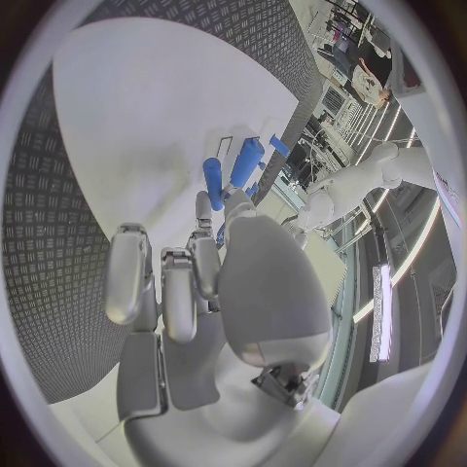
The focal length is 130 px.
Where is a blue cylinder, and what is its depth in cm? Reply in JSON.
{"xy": [252, 151], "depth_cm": 13.8}
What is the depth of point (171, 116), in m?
0.07
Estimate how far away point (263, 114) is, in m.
0.16
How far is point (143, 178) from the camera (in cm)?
8.6
